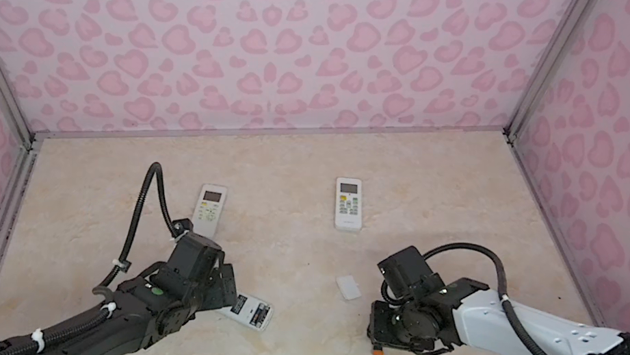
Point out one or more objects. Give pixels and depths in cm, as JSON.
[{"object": "white remote control", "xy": [349, 211], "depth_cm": 106.9}]
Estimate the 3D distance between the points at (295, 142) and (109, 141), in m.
0.446
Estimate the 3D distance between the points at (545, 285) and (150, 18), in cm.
93.4
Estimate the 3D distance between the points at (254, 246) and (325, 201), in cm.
19.2
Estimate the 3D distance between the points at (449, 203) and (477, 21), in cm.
38.3
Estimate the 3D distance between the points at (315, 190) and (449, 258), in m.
0.303
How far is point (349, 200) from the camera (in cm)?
108.6
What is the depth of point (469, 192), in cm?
113.0
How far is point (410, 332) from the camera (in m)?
0.755
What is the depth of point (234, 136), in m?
1.217
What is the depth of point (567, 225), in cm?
109.4
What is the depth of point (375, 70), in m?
1.141
